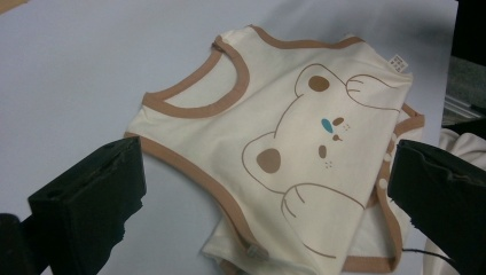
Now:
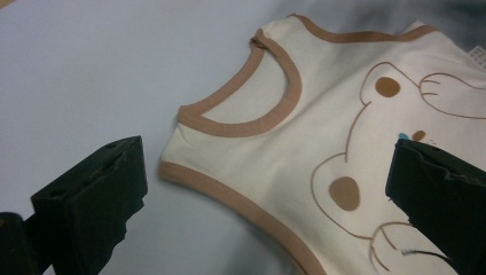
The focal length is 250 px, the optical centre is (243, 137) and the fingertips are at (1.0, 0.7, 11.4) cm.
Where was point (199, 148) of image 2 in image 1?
[157, 124]
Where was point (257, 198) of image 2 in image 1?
[199, 162]
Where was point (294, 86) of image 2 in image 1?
[242, 81]
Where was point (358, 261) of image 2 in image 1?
[271, 209]
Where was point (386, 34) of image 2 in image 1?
[323, 43]
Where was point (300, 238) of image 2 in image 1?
[228, 191]
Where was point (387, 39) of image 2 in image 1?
[322, 46]
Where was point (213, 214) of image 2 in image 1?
[163, 173]
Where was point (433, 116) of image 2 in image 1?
[353, 107]
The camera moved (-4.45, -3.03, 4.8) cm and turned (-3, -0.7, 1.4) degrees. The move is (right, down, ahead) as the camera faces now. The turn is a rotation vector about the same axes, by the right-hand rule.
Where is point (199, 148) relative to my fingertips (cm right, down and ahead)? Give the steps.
In image 1: (157, 124)
Lens distortion: small
With the camera's turn undone = (157, 124) rotated by (3, 0.7, -1.4) degrees = (160, 113)
Disparity in x = 160 - 199 = -39 px
Pixels from centre = 160 - 243 = -83 px
Depth = (focal length * move right - pixels from centre * move ahead) / disparity = (250 * (-4.45) - (-83) * 4.8) / (-39) = (-1112.5 - (-398.4)) / (-39) = -714.1 / (-39) = 18.3 cm
Right of the camera = (x - centre x) * depth / focal length = (199 - 243) * 18.3 / 250 = -3.2 cm
Down from the camera = (y - centre y) * depth / focal length = (148 - 137) * 18.3 / 250 = 0.8 cm
From the fingertips = (right, down, depth) - fingertips = (-3.2, 0.8, 18.3) - (1.0, 0.7, 11.4) = (-4.2, 0.1, 6.9) cm
Between the fingers? no
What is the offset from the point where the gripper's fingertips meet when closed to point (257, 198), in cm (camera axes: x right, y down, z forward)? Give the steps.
In image 1: (199, 162)
Lens distortion: small
With the camera's turn undone = (199, 162) rotated by (3, 0.7, -1.4) degrees = (203, 150)
Disparity in x = 203 - 257 = -54 px
Pixels from centre = 203 - 243 = -40 px
Depth = (focal length * move right - pixels from centre * move ahead) / disparity = (250 * (-4.45) - (-40) * 4.8) / (-54) = (-1112.5 - (-192)) / (-54) = -920.5 / (-54) = 17.0 cm
Right of the camera = (x - centre x) * depth / focal length = (257 - 243) * 17.0 / 250 = 1.0 cm
Down from the camera = (y - centre y) * depth / focal length = (198 - 137) * 17.0 / 250 = 4.1 cm
From the fingertips = (right, down, depth) - fingertips = (1.0, 4.1, 17.0) - (1.0, 0.7, 11.4) = (0.0, 3.4, 5.6) cm
Between the fingers? no
